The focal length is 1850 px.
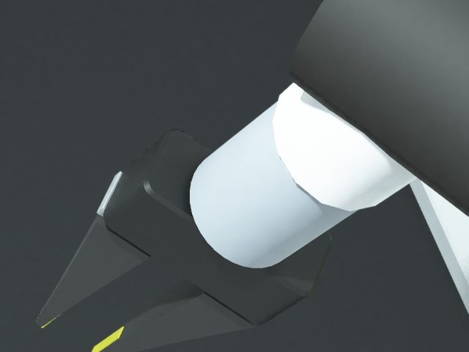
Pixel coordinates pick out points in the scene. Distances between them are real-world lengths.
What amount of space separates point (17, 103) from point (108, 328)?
27.3 cm

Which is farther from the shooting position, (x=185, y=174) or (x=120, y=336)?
(x=120, y=336)

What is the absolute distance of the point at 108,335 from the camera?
191.9 centimetres

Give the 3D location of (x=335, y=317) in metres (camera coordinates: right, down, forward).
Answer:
(0.105, 0.147, 1.934)

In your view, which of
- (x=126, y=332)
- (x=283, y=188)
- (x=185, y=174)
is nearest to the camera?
(x=283, y=188)

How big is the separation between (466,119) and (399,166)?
0.179 feet

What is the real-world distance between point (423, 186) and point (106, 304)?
906mm

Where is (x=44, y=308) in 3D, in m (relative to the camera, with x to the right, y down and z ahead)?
(-0.091, 0.063, 0.883)

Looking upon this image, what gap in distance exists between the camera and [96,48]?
6.685 feet

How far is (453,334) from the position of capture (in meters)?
1.931

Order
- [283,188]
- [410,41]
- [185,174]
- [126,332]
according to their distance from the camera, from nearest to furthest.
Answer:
[410,41], [283,188], [185,174], [126,332]

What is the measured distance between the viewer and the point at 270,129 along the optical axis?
27.85 inches

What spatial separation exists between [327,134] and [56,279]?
50.77 inches

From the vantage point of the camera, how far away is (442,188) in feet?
2.112

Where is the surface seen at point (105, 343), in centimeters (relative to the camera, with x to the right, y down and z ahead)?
(-6.2, 8.1, 89.5)

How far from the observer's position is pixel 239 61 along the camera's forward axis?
2.037 metres

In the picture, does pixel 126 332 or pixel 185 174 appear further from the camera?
pixel 126 332

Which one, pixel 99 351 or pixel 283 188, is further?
pixel 99 351

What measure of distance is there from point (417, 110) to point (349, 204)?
0.263 ft

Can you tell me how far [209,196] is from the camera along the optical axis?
2.440ft

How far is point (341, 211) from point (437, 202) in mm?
358

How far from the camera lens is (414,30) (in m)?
0.626

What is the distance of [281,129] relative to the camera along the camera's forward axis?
0.697 m
